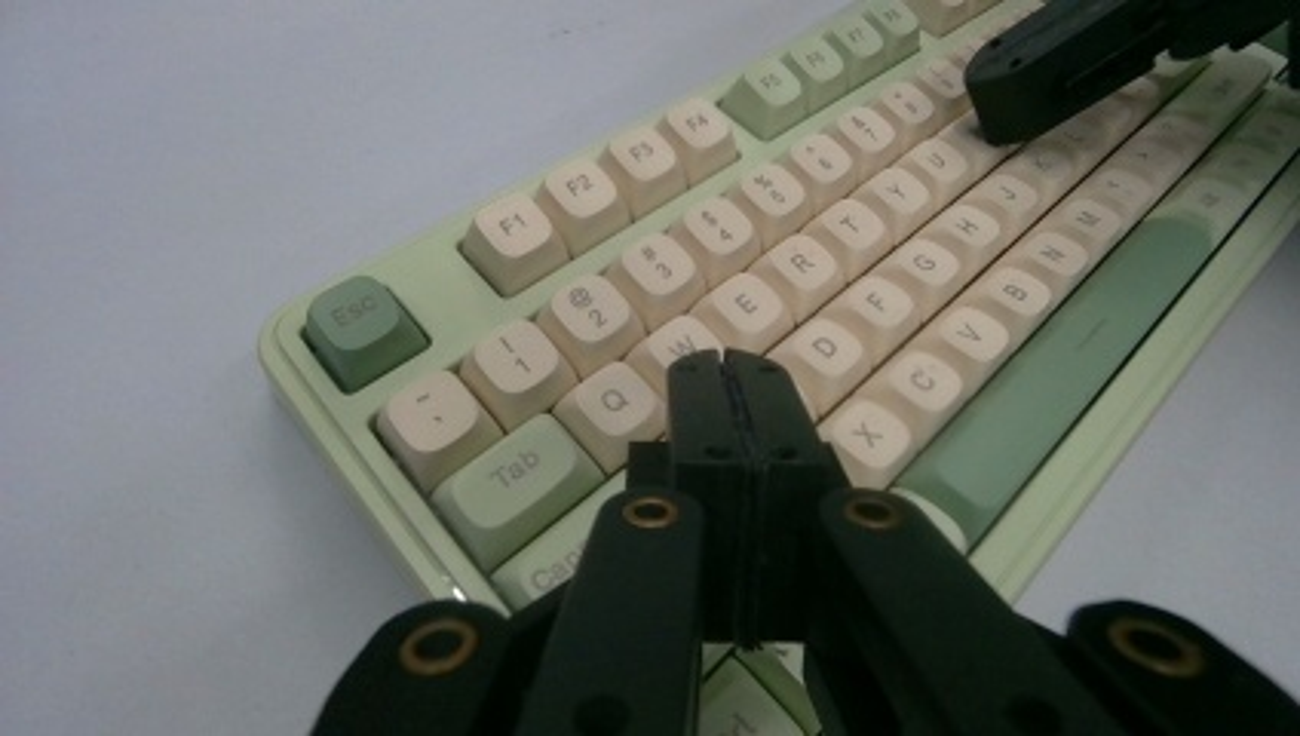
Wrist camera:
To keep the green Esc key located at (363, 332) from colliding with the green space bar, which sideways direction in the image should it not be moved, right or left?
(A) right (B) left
A
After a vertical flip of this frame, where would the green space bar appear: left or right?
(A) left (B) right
B
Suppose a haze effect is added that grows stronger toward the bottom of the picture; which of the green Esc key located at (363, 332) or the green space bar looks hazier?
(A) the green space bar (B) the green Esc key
A
